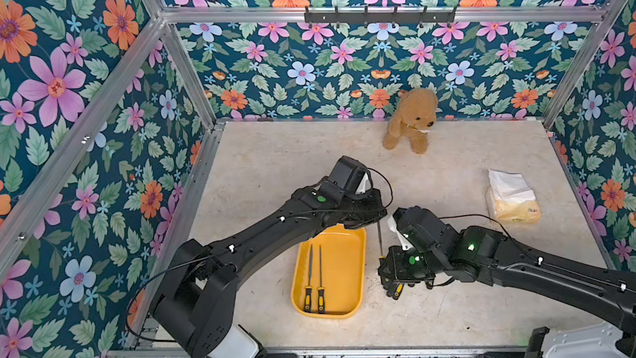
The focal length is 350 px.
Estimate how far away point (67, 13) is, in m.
0.68
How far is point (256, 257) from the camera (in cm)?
49.9
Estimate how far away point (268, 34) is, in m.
1.01
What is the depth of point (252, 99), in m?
1.20
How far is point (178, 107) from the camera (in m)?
1.09
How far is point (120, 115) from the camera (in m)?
0.84
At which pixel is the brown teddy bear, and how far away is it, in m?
(413, 117), 1.018 m
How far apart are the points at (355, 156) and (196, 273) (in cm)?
71.0
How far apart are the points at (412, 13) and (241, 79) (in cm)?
57.6
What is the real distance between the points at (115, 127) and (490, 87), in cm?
106.9
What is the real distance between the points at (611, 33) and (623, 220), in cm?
50.7
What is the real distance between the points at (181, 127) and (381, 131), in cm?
63.9
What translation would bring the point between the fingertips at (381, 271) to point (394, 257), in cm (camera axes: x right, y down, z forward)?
1.9, -5.7, -9.0
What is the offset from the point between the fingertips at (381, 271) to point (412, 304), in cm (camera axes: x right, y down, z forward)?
8.0, 10.8, 8.8
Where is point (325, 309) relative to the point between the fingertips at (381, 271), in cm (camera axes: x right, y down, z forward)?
-12.8, 11.2, 7.0
